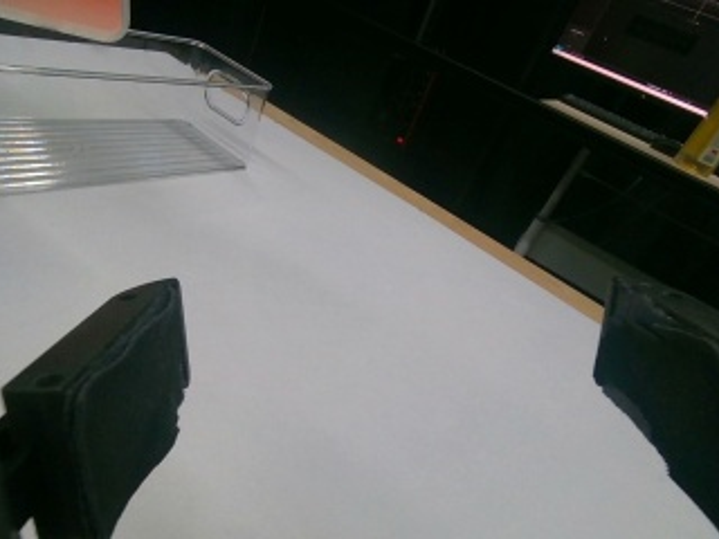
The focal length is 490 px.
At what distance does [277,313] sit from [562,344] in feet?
0.736

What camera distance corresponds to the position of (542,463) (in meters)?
0.257

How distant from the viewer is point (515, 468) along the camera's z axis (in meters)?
0.247

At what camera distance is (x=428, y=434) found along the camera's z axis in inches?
9.62

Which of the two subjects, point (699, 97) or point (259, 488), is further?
point (699, 97)

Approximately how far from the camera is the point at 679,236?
156.4 centimetres

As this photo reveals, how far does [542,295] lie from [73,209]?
0.368 m

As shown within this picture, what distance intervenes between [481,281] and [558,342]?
3.01 inches

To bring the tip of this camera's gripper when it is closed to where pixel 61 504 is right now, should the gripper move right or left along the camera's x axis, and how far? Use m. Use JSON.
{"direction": "left", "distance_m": 0.043}

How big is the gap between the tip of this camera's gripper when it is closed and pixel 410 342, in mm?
196

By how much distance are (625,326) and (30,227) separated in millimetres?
284

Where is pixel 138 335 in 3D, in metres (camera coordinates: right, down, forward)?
(-0.032, 0.010, 0.070)

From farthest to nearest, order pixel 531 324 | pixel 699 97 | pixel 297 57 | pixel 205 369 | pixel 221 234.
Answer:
pixel 297 57
pixel 699 97
pixel 531 324
pixel 221 234
pixel 205 369

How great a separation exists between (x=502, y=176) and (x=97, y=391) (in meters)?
1.770

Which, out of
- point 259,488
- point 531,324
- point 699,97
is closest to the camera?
point 259,488

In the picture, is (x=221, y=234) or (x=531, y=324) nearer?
(x=221, y=234)

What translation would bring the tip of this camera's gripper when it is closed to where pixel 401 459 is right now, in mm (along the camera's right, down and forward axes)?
(13, 81, 112)

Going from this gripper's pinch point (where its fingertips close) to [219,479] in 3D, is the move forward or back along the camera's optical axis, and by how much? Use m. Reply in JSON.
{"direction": "forward", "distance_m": 0.071}

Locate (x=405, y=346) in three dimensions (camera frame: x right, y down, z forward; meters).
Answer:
(0.028, 0.047, 0.297)

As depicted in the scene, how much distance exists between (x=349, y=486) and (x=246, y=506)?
1.75 inches

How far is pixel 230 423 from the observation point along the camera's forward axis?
0.206 meters

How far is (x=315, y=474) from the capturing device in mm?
202

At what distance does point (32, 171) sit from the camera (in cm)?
29.7

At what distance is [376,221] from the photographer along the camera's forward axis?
1.409 ft

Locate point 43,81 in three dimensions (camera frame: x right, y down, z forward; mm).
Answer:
(-174, -104, 264)

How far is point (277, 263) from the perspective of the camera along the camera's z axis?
12.54 inches

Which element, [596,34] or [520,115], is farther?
[596,34]
